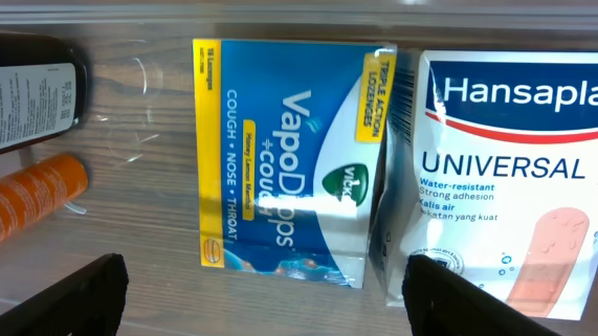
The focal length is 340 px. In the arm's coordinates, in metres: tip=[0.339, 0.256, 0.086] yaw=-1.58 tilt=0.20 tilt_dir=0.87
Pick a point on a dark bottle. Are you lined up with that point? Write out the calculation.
Dark bottle: at (1, 94)
Spot straight below the gripper: (280, 188)
Gap right in the picture ≈ -0.118 m
Gap up in the picture ≈ 0.041 m
Picture right, in the arm's axes = (cos(yaw), sin(yaw)) = (cos(-1.58), sin(-1.58)) = (-0.009, -1.000)
Picture up, in the arm's axes = (-sin(yaw), cos(yaw)) = (1.000, -0.009)
Move = gap right × picture right + gap up × picture up = -0.118 × (-0.009, -1.000) + 0.041 × (1.000, -0.009) = (0.042, 0.118) m
Goal = tip + move = (0.339, 0.256) + (0.042, 0.118) = (0.381, 0.374) m
Distance to move = √(0.042² + 0.118²) = 0.125 m
Lined up (within 0.02 m)? 0.125 ≥ 0.02, so no
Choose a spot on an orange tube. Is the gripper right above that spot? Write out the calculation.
Orange tube: at (6, 214)
Spot straight below the gripper: (280, 188)
Gap right in the picture ≈ -0.128 m
Gap up in the picture ≈ -0.016 m
Picture right, in the arm's axes = (cos(yaw), sin(yaw)) = (cos(-1.58), sin(-1.58)) = (-0.009, -1.000)
Picture up, in the arm's axes = (-sin(yaw), cos(yaw)) = (1.000, -0.009)
Move = gap right × picture right + gap up × picture up = -0.128 × (-0.009, -1.000) + (-0.016) × (1.000, -0.009) = (-0.015, 0.128) m
Goal = tip + move = (0.339, 0.256) + (-0.015, 0.128) = (0.324, 0.384) m
Distance to move = √((-0.015)² + 0.128²) = 0.129 m
Lined up (within 0.02 m)? 0.129 ≥ 0.02, so no
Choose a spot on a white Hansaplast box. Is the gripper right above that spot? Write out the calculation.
White Hansaplast box: at (505, 172)
Spot straight below the gripper: (280, 188)
Gap right in the picture ≈ 0.081 m
Gap up in the picture ≈ 0.019 m
Picture right, in the arm's axes = (cos(yaw), sin(yaw)) = (cos(-1.58), sin(-1.58)) = (-0.009, -1.000)
Picture up, in the arm's axes = (-sin(yaw), cos(yaw)) = (1.000, -0.009)
Move = gap right × picture right + gap up × picture up = 0.081 × (-0.009, -1.000) + 0.019 × (1.000, -0.009) = (0.018, -0.081) m
Goal = tip + move = (0.339, 0.256) + (0.018, -0.081) = (0.357, 0.175) m
Distance to move = √(0.018² + (-0.081)²) = 0.083 m
Lined up (within 0.02 m)? 0.083 ≥ 0.02, so no
